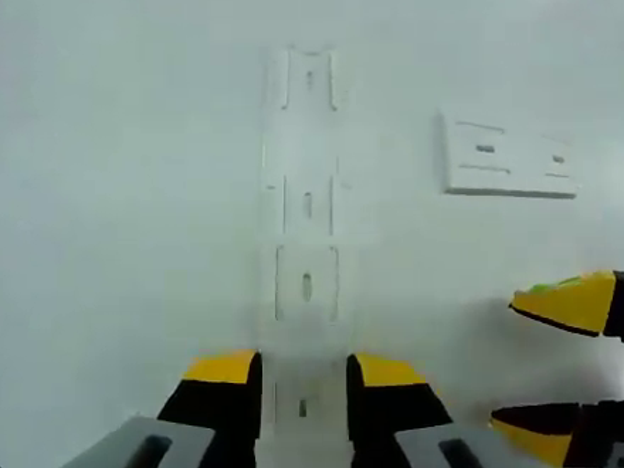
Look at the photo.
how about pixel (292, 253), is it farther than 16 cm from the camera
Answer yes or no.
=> no
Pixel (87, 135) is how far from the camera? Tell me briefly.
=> That's 12.7 cm.
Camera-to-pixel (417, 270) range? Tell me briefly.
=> I'd estimate 13.0 cm.
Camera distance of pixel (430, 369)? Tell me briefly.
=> 12.9 cm from the camera.
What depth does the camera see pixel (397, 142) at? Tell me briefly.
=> Somewhere near 13.1 cm.
